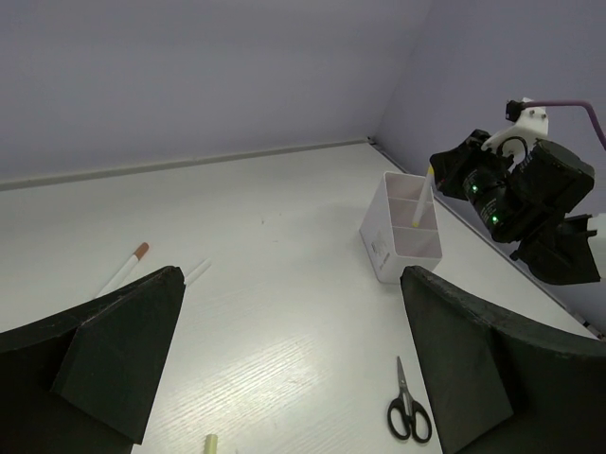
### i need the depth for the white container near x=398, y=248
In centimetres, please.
64.4

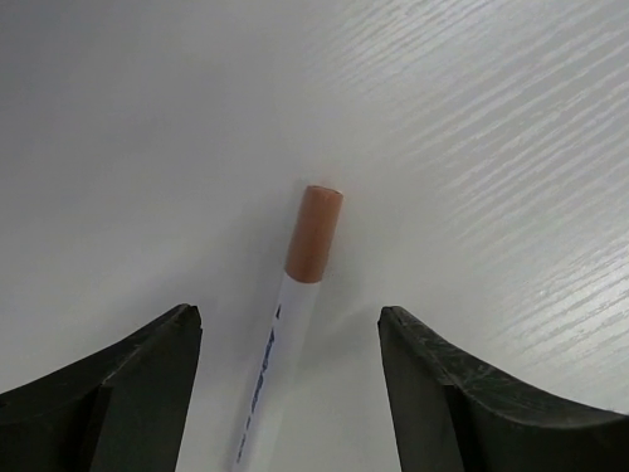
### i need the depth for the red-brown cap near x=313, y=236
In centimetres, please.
15.8

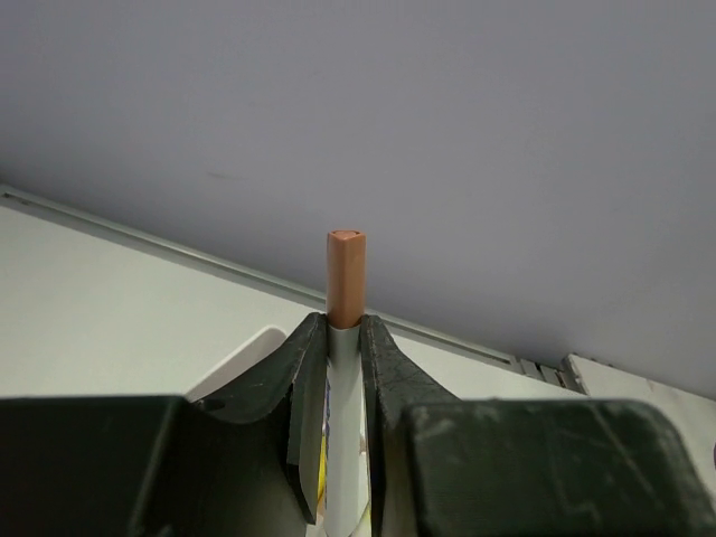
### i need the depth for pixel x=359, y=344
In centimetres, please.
13.4

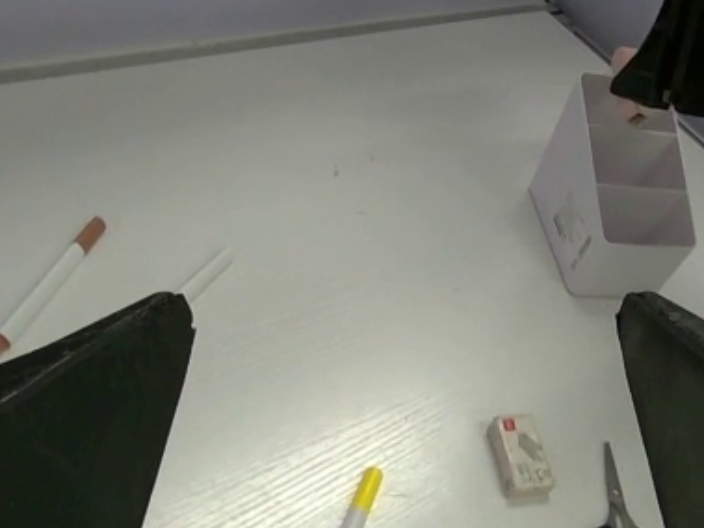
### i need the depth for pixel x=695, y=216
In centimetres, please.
73.3

